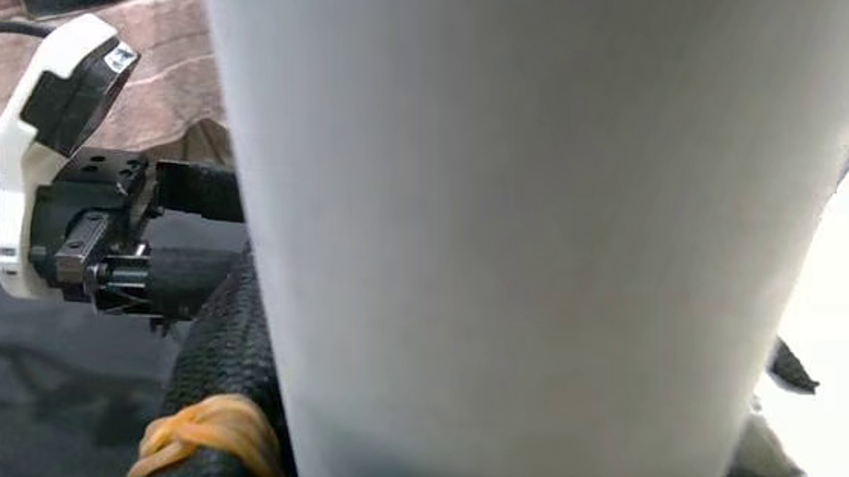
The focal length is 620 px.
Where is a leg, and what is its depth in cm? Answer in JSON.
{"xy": [522, 154], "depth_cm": 4.3}
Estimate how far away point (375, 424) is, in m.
0.060
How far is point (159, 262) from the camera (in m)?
0.228
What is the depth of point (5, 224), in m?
0.238
